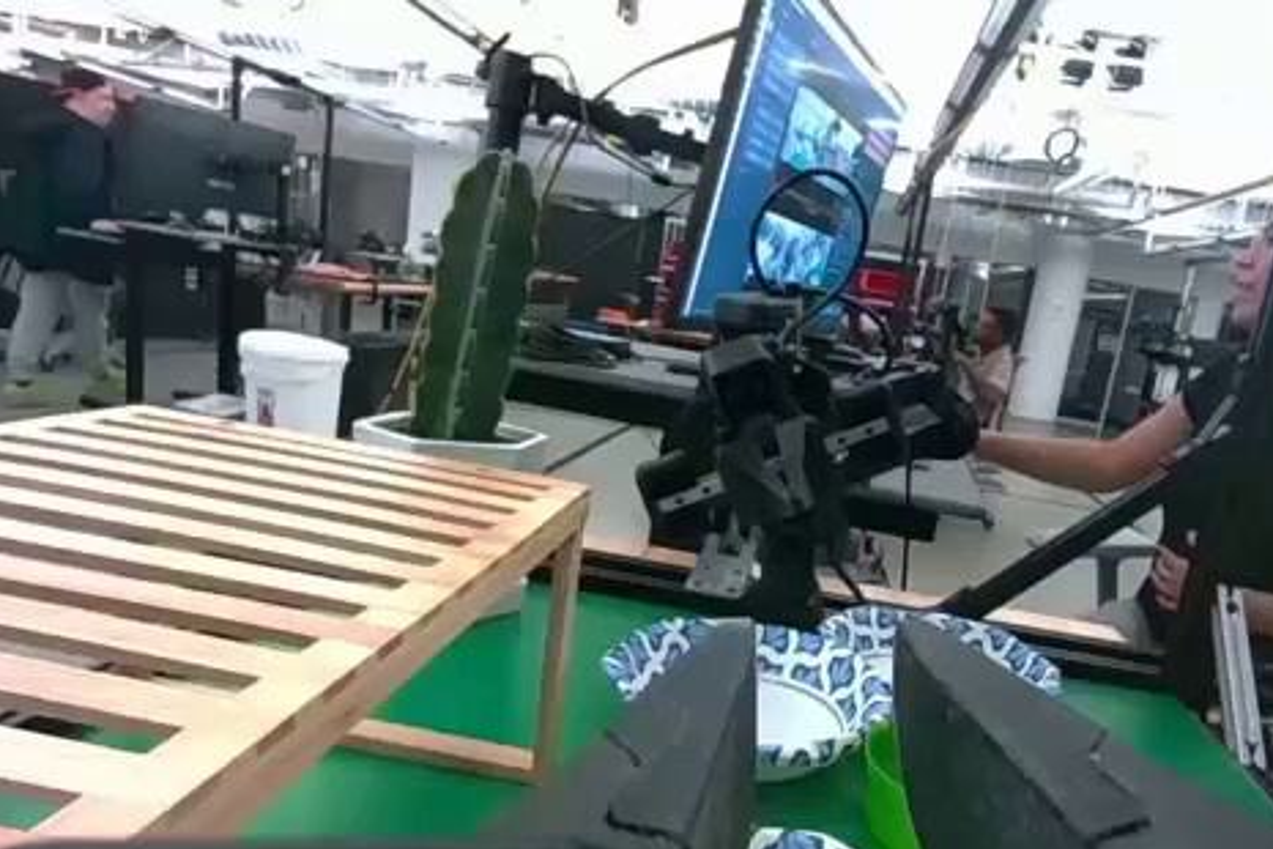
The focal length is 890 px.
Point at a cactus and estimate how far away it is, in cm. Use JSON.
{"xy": [480, 269], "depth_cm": 65.5}
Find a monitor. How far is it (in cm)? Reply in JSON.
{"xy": [808, 97], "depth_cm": 115.8}
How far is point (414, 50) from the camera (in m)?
4.735
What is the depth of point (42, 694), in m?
0.194
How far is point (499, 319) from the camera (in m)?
0.677
